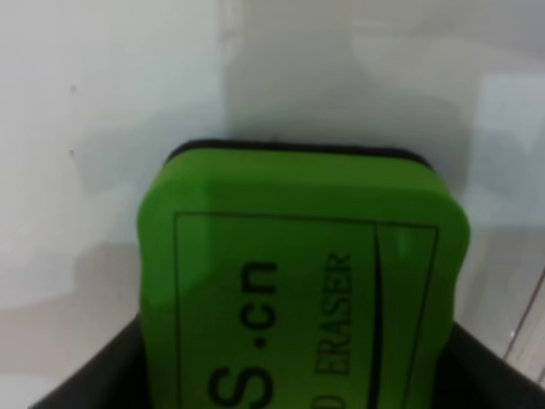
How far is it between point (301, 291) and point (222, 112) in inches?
1.70

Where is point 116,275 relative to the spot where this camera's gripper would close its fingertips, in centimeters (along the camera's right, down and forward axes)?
(-4.2, -1.2, 1.1)

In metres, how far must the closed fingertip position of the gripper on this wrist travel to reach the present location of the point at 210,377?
0.027

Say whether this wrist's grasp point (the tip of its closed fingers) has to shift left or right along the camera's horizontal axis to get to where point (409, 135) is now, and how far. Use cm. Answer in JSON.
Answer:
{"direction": "right", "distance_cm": 2.7}

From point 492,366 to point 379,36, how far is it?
0.213 feet

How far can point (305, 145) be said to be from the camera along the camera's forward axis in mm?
114

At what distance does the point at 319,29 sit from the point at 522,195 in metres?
0.063

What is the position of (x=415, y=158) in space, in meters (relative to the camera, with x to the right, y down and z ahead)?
(0.032, -0.010, 0.117)

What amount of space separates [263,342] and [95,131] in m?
0.058

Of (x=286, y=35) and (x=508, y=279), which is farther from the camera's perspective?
(x=508, y=279)

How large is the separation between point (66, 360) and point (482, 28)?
0.435ft

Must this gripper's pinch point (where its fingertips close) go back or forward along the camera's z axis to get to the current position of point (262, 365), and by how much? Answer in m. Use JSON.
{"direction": "back", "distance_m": 0.023}

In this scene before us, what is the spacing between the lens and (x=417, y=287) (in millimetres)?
92

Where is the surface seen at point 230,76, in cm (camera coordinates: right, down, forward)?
(-0.9, -2.7, 10.8)

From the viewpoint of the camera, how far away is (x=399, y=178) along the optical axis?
9.0 centimetres

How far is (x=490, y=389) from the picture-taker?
0.272 ft

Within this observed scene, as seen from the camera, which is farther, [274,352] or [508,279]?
[508,279]

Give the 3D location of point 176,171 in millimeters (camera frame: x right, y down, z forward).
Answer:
(-17, -6, 88)

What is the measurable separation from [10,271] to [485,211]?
11.7 cm

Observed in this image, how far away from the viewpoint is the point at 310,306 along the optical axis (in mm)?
93

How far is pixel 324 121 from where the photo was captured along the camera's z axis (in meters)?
0.112

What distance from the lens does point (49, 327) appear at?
139 millimetres

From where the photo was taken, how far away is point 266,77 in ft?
0.353

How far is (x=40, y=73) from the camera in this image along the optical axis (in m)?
0.106
